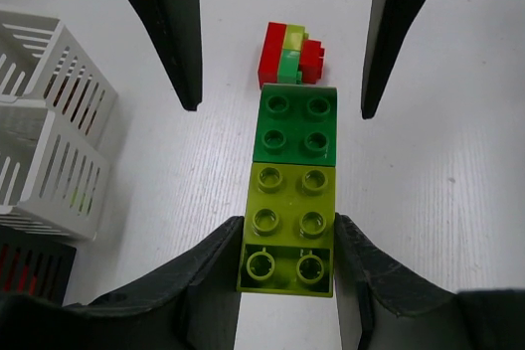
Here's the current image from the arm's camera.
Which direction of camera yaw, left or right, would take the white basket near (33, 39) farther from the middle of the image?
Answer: right
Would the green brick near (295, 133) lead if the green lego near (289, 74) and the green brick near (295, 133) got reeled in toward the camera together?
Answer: yes
